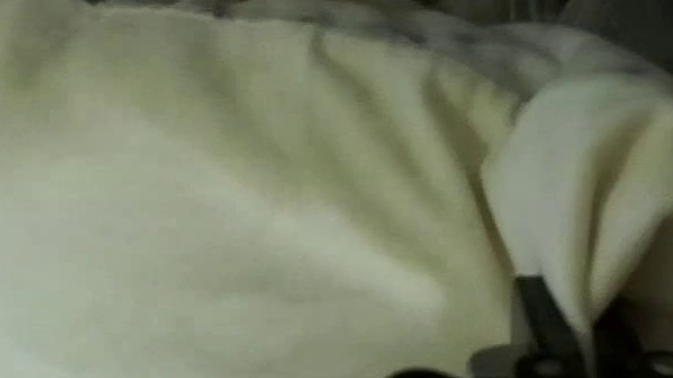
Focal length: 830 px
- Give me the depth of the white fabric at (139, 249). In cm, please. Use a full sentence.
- The white fabric at (139, 249) is at a depth of 21cm.
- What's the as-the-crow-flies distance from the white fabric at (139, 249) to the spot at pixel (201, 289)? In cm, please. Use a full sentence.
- The white fabric at (139, 249) and the spot at pixel (201, 289) are 2cm apart.
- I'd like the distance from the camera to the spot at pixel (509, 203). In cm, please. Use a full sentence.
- Along the camera's viewing axis, the spot at pixel (509, 203) is 16cm out.
